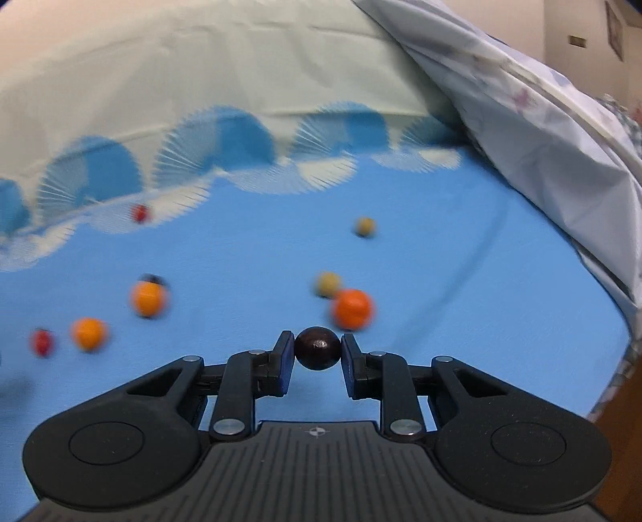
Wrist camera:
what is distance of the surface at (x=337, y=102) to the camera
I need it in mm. 612mm
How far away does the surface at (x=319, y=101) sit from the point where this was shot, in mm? 598mm
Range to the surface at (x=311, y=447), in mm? 51mm
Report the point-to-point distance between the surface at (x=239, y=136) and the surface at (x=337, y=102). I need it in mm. 236mm
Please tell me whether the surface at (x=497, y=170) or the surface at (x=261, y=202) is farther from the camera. the surface at (x=497, y=170)
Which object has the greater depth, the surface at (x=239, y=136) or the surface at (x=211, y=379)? the surface at (x=239, y=136)
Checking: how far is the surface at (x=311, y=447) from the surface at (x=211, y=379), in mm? 48mm
